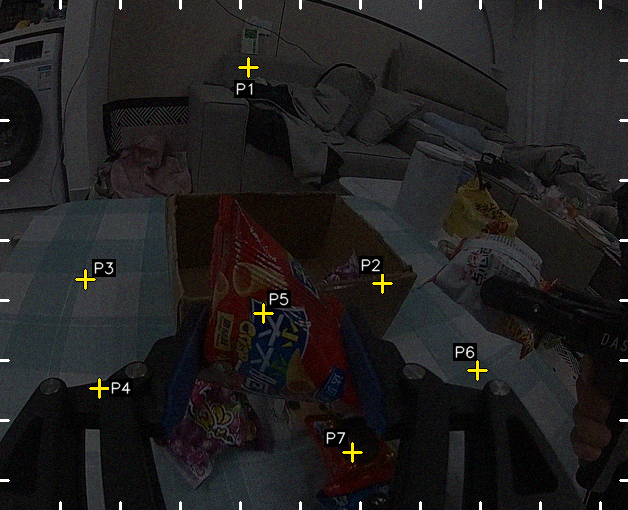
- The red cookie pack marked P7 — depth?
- 18.8 cm
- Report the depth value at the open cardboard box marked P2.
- 24.9 cm
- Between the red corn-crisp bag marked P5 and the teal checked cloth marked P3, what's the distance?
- 32.0 cm
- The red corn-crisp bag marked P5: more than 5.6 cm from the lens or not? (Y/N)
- Y
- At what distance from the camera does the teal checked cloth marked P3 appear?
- 29.1 cm
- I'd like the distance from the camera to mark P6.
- 31.4 cm
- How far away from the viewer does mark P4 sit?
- 6.5 cm
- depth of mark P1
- 148.8 cm
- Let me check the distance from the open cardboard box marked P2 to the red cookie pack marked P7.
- 13.6 cm
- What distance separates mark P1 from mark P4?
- 183.4 cm
